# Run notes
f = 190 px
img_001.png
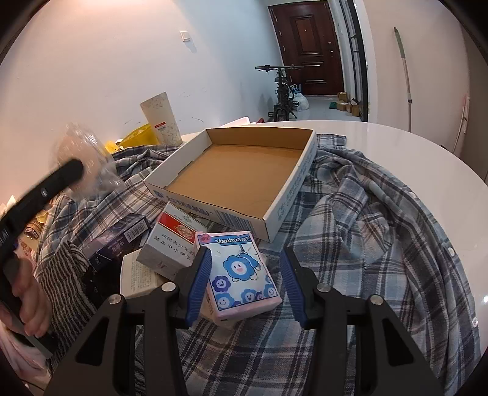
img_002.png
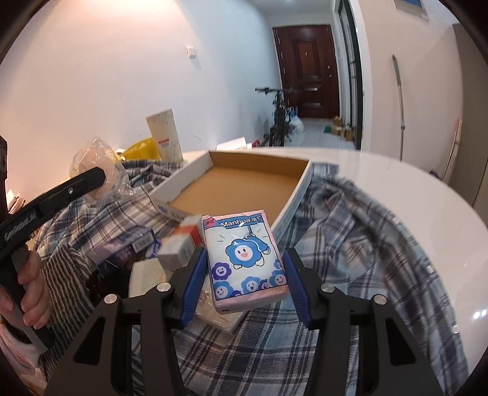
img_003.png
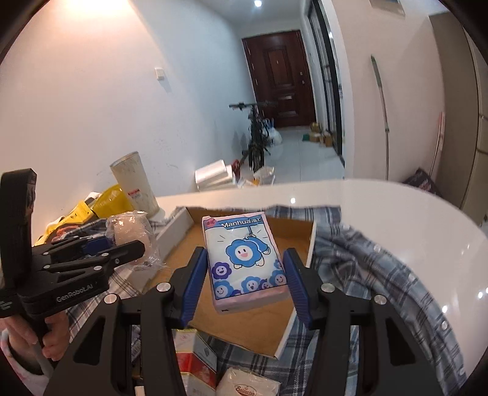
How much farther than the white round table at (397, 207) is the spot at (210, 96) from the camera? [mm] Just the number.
1430
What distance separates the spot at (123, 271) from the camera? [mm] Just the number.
298
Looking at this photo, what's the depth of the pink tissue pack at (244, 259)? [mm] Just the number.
114
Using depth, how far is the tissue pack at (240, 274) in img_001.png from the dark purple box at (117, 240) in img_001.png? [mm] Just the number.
159
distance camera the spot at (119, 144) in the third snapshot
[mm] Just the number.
780
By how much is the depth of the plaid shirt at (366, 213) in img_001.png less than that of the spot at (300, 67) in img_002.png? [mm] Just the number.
2798
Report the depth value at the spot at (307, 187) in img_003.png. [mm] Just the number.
418
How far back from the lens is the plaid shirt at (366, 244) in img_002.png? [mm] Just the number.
186
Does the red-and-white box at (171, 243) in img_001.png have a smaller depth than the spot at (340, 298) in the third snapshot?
No.
